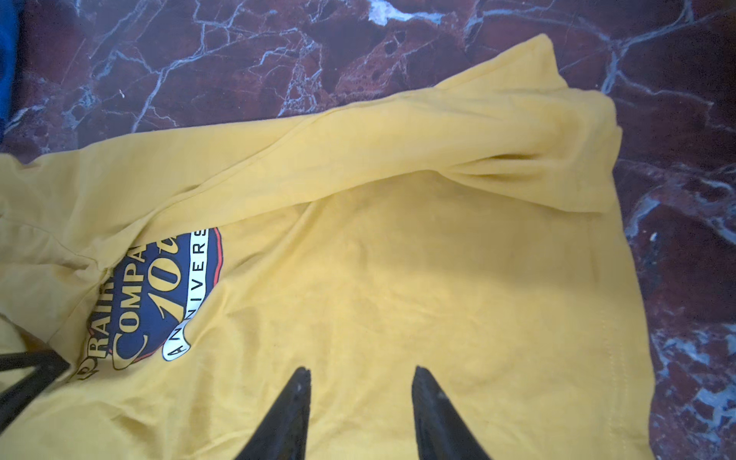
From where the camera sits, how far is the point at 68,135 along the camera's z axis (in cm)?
28.4

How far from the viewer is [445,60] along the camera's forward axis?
0.689 feet

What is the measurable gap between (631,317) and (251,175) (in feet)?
0.924

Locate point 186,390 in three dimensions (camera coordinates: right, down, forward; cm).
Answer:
(-13.8, 11.9, 20.9)

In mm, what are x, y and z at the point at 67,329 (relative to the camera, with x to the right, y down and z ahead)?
(-248, 77, 220)

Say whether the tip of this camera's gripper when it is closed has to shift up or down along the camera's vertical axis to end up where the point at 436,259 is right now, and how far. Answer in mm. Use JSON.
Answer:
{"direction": "up", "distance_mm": 31}

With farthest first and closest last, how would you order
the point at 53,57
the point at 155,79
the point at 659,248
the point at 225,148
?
the point at 53,57, the point at 155,79, the point at 225,148, the point at 659,248

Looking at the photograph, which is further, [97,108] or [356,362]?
[97,108]

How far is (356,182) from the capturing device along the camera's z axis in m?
0.196

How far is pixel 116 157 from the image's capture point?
229mm

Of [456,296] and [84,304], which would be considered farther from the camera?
[84,304]

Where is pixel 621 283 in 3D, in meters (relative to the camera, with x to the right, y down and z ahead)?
(0.170, 0.031, 0.167)

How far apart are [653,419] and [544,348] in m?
0.066

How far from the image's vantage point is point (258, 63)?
0.246m

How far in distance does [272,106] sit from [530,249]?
0.237 meters

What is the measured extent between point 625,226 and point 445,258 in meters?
0.116

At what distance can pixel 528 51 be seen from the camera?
0.187m

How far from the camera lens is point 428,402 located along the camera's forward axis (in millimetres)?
75

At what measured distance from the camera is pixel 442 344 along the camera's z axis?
0.600 ft

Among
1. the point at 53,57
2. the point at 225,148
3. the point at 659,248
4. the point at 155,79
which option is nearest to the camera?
the point at 659,248

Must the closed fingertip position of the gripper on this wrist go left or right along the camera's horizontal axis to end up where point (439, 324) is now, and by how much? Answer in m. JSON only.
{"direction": "right", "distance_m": 0.059}

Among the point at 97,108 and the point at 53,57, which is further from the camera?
the point at 53,57

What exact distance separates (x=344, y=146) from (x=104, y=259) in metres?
0.227

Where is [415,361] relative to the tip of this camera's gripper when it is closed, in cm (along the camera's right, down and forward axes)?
(4.2, 3.6, 9.1)

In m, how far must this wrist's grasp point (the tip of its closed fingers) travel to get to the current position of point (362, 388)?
0.111

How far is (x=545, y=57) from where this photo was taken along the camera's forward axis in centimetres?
18.6

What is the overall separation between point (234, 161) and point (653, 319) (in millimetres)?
313
